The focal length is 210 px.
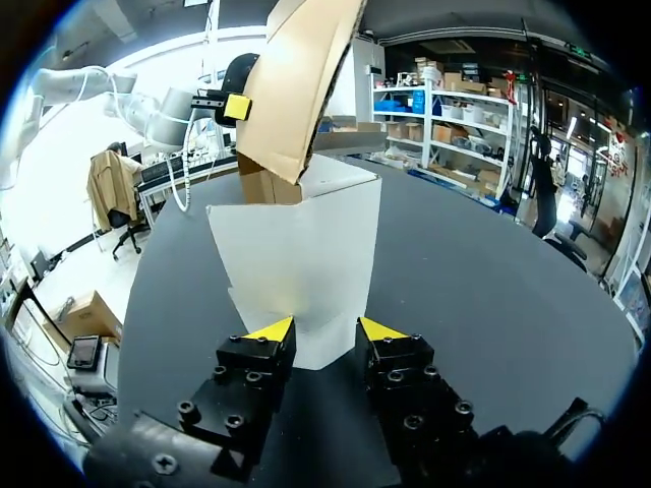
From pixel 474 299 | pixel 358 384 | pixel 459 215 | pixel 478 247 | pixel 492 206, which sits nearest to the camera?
pixel 358 384

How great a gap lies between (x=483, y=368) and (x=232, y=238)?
8.19 inches

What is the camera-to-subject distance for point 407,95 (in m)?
2.528

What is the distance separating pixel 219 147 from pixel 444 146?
249.3cm

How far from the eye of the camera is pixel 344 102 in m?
3.066

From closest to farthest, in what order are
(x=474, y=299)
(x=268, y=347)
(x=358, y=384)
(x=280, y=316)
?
(x=268, y=347) < (x=280, y=316) < (x=358, y=384) < (x=474, y=299)

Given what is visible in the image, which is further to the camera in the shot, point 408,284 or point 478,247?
point 478,247

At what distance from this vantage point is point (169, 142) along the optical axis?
31.6 centimetres

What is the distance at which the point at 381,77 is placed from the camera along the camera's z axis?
2860mm

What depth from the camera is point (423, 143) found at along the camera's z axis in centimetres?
248.6

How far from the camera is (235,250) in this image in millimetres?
90

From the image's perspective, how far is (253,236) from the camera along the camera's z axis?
0.271 feet

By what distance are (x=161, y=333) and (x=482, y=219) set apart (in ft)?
1.790

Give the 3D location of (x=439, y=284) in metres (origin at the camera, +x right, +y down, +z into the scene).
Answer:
(0.126, 0.045, 0.215)

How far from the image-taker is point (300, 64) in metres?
0.074

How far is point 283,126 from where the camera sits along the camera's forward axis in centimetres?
8.7

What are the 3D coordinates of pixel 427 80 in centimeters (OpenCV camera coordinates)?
(126.9, -207.8, 190.3)

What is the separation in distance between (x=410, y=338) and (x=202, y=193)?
23.94 inches

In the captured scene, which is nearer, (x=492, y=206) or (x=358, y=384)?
(x=358, y=384)

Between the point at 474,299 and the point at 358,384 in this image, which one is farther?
the point at 474,299

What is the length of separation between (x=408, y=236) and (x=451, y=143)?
8.706 feet

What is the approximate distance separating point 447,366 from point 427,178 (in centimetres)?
268.0

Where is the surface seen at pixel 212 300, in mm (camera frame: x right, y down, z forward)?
(-125, 60, 202)
